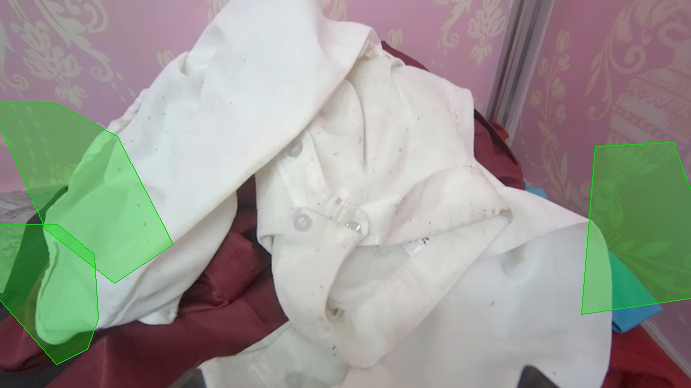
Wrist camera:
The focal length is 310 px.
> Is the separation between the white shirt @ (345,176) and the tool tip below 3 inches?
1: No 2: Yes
1
